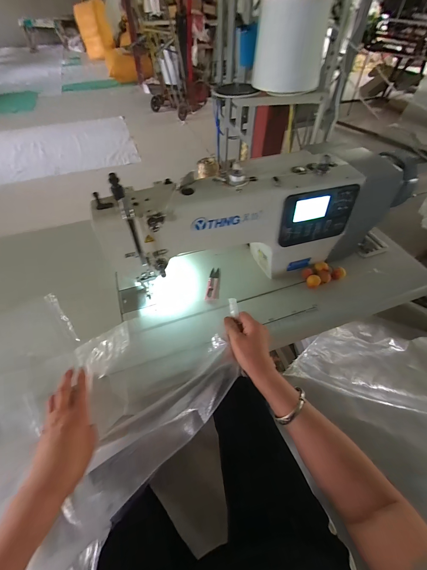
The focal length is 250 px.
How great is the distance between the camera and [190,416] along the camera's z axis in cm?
45.9

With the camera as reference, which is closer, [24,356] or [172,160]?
[24,356]

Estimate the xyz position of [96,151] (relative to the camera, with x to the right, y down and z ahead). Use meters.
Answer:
(-1.084, -1.242, 2.316)

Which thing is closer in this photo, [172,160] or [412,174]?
[412,174]

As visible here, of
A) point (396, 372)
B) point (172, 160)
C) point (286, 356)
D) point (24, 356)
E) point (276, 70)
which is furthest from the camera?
point (172, 160)

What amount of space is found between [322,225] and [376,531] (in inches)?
17.01

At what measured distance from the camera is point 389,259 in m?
0.624

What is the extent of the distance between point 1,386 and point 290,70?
0.867 m

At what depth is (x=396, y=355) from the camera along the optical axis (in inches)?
30.91

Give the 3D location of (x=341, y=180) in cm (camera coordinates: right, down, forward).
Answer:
(22.0, -17.8, 42.8)

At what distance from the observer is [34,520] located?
0.890 ft

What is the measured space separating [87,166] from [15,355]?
226.5 cm

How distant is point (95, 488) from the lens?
17.74 inches

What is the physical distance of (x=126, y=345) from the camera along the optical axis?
1.382ft

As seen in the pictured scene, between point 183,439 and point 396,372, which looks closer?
point 183,439

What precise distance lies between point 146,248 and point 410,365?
2.820ft

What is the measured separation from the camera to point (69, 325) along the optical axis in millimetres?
441

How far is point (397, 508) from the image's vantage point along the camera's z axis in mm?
297

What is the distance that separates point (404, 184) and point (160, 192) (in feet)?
1.568

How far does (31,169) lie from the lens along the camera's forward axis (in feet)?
7.058

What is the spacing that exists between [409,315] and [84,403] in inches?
46.40

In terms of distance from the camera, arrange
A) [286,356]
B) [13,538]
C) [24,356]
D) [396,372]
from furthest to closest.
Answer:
[286,356] → [396,372] → [24,356] → [13,538]

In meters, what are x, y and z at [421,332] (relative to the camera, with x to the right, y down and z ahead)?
(0.677, 0.155, 0.809)
